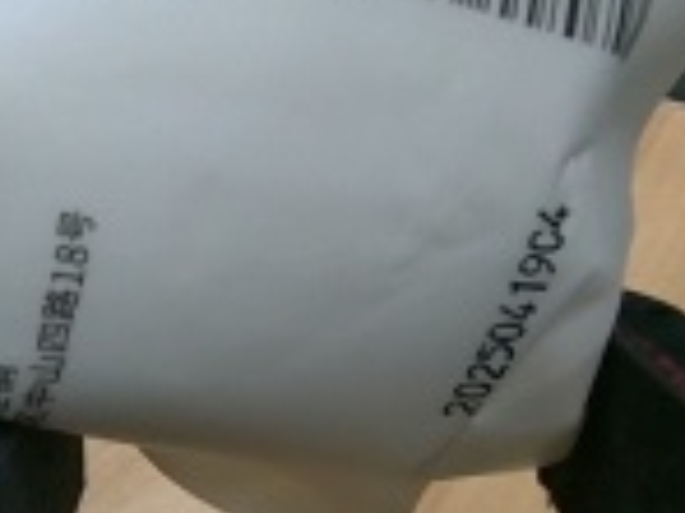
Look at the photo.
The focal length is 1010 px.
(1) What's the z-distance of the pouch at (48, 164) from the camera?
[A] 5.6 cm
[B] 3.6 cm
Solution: [A]
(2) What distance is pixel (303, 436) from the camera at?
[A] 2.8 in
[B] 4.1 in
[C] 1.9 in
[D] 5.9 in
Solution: [A]
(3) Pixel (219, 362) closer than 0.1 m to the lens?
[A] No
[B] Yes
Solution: [B]
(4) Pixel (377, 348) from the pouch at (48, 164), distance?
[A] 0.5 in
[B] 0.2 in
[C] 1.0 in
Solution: [C]
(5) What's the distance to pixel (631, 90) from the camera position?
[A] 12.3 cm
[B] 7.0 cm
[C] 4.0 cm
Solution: [B]
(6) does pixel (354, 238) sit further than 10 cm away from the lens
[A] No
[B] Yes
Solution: [A]
